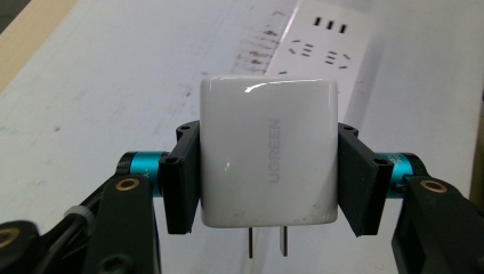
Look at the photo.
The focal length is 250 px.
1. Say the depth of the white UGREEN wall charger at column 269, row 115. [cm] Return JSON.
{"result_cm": 8.7}
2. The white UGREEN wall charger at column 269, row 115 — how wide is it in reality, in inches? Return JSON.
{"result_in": 1.9}
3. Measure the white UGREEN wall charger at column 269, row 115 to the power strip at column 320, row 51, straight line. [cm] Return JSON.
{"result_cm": 20.0}
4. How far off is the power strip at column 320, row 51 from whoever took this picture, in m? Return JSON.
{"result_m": 0.256}
